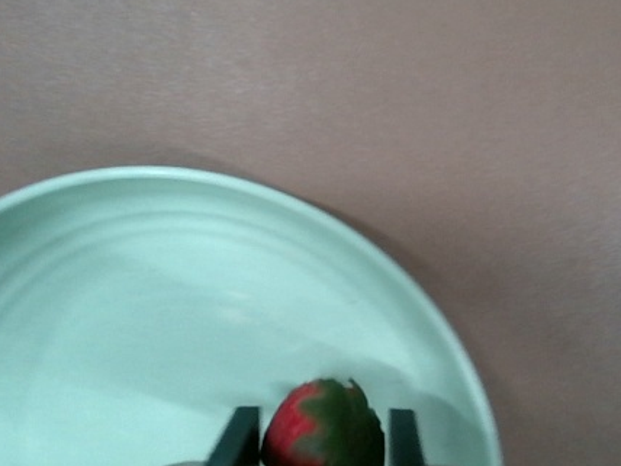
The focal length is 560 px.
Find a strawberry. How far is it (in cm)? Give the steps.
Location: (321, 443)
Opposite edges: (263, 457), (382, 429)
Size in the image = sqrt((382 - 263)^2 + (457 - 429)^2) = 122 px
Actual size: about 3.1 cm
Distance = focal length * actual size / size in the image = 560 * 3.1 / 122 = 14.2 cm
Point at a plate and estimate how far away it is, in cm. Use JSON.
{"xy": [109, 315], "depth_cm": 17.7}
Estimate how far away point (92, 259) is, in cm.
17.1
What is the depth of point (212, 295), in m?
0.174
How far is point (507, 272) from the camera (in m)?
0.178
